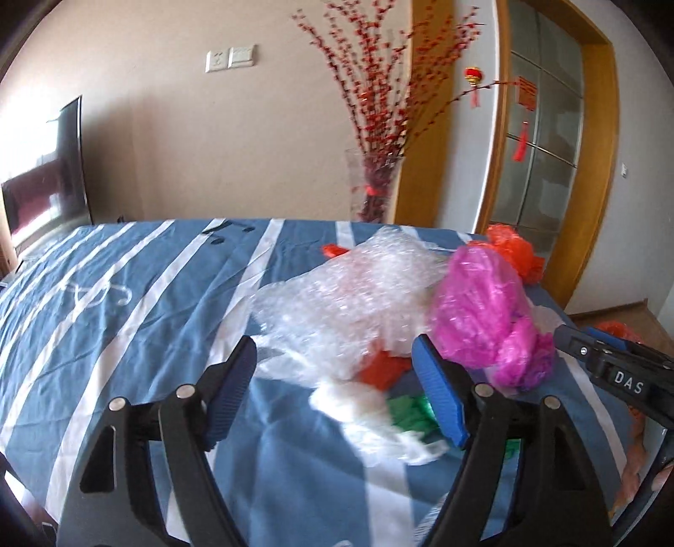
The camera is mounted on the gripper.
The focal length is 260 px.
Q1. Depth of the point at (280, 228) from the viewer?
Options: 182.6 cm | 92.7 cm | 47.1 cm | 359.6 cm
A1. 47.1 cm

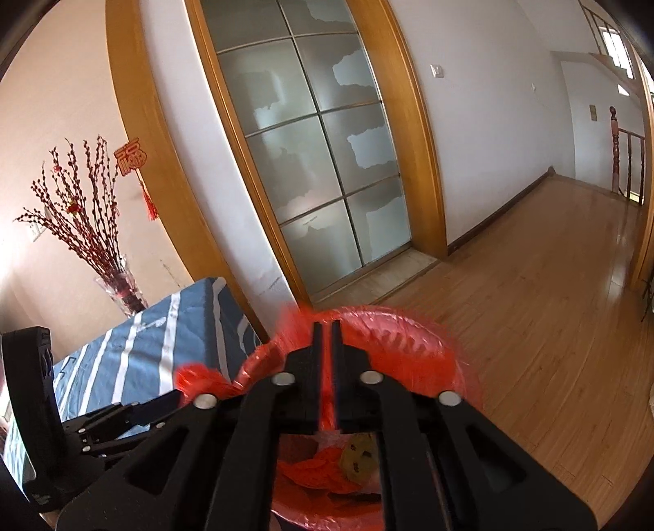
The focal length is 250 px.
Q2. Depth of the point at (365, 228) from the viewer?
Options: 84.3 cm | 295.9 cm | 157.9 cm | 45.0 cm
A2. 157.9 cm

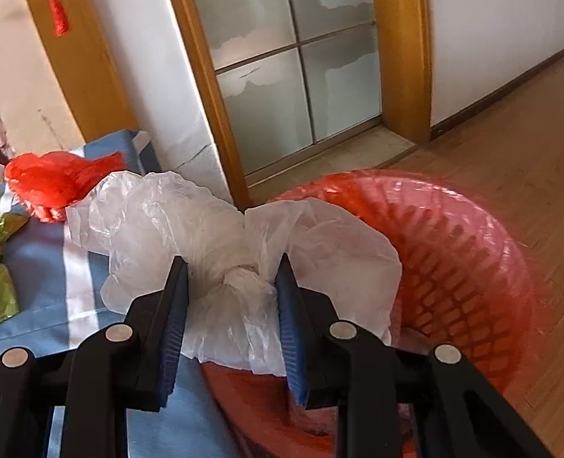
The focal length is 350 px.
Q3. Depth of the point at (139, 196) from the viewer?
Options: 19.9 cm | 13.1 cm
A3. 13.1 cm

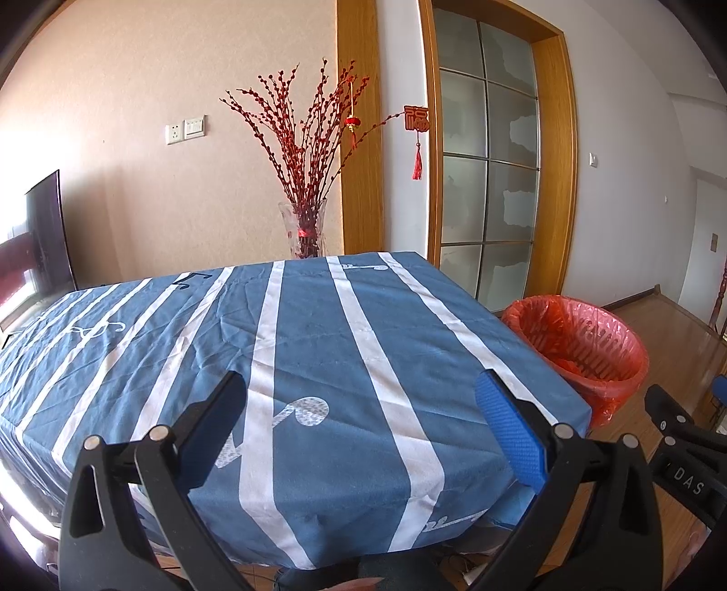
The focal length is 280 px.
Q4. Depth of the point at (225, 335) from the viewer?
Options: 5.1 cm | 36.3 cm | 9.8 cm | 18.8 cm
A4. 36.3 cm

